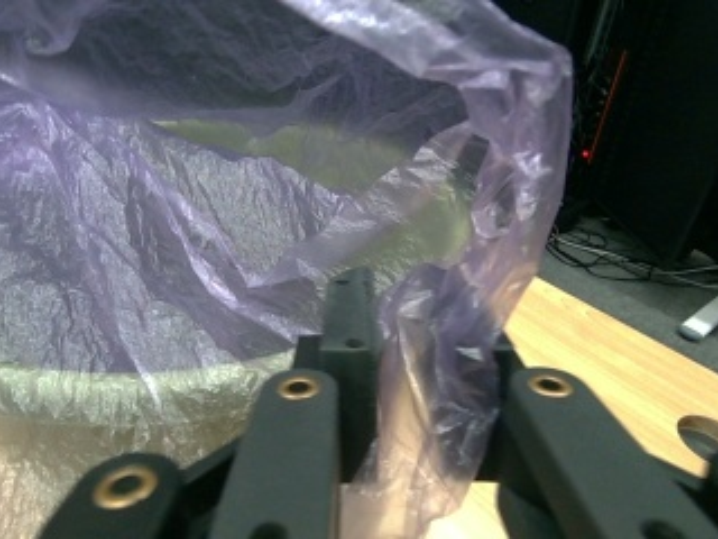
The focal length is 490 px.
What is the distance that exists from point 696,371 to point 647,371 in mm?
46

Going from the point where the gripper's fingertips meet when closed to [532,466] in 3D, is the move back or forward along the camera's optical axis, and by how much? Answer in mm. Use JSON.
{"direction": "back", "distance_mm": 50}

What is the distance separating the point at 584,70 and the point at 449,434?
6.800 ft

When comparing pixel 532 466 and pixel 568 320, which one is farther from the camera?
pixel 568 320

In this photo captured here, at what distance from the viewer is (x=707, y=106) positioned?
1424mm

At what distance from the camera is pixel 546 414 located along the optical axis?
64mm

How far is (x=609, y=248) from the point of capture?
6.365 ft

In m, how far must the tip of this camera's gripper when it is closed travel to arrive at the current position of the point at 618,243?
2.140

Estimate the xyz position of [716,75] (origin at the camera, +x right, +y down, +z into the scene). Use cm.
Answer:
(101.9, -55.4, 139.1)

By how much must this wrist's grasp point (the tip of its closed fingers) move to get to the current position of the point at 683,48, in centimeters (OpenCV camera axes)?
(99.4, -69.0, 139.6)

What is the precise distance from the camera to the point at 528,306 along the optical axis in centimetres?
48.9

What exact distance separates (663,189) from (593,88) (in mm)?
485

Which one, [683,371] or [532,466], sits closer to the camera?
[532,466]

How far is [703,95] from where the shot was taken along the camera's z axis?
144.0 cm

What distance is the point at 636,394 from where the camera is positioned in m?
0.397

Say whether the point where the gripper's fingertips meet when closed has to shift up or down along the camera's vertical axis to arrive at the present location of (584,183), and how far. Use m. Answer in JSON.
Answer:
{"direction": "up", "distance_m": 0.362}

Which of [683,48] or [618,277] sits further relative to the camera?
[618,277]

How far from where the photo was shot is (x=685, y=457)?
34.8 centimetres

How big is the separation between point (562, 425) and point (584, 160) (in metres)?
2.130

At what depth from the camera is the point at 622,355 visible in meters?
0.437

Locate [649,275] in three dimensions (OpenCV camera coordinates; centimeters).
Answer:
(107.1, 2.1, 180.3)

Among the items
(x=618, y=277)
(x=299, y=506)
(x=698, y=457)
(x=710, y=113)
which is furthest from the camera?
(x=618, y=277)

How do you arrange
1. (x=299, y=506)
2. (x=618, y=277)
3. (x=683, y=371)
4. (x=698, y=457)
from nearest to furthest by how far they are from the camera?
(x=299, y=506) → (x=698, y=457) → (x=683, y=371) → (x=618, y=277)

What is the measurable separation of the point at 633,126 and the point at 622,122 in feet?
0.242

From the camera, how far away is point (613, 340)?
1.489 feet

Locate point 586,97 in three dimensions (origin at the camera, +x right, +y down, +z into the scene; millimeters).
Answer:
(866, -654, 1859)

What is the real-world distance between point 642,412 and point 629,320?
4.461 feet
